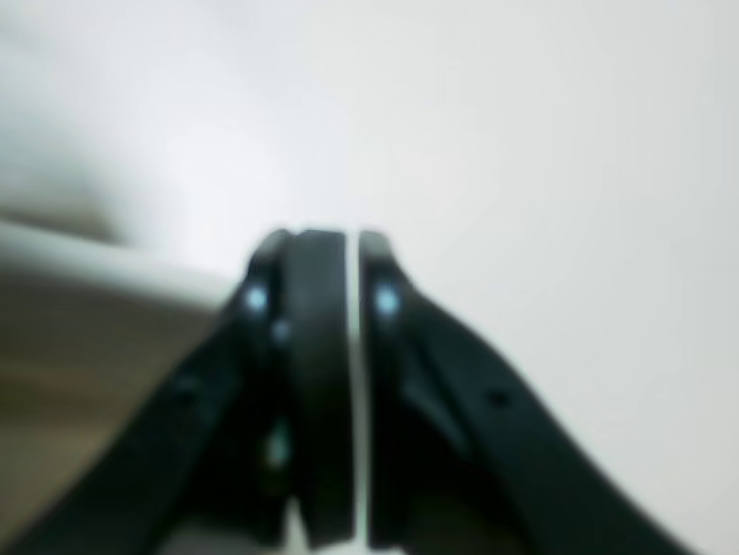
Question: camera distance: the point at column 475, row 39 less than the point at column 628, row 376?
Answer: No.

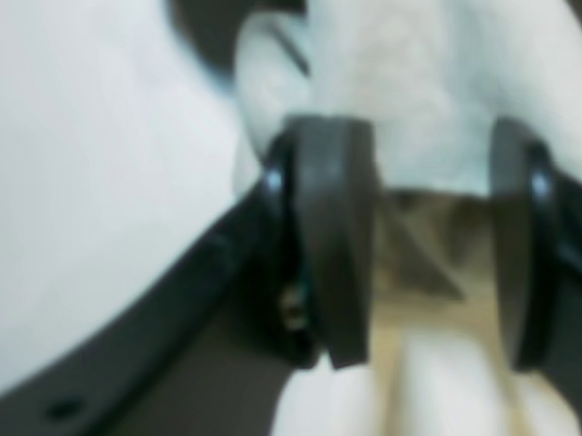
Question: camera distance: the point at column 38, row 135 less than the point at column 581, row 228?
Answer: No.

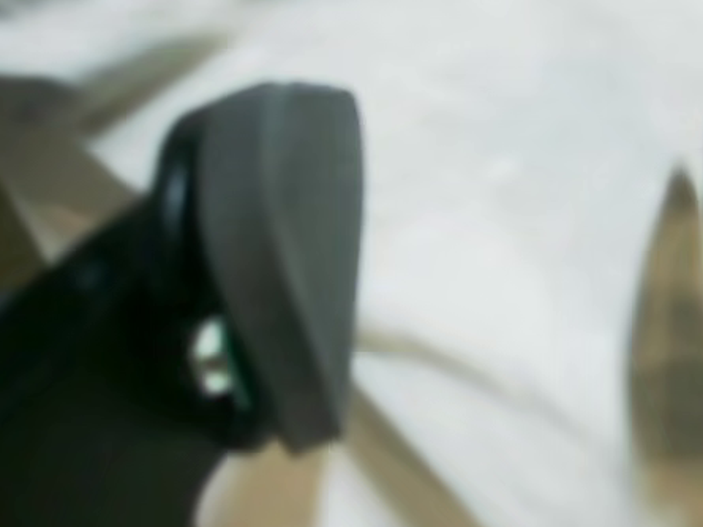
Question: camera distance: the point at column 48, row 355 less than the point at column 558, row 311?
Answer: Yes.

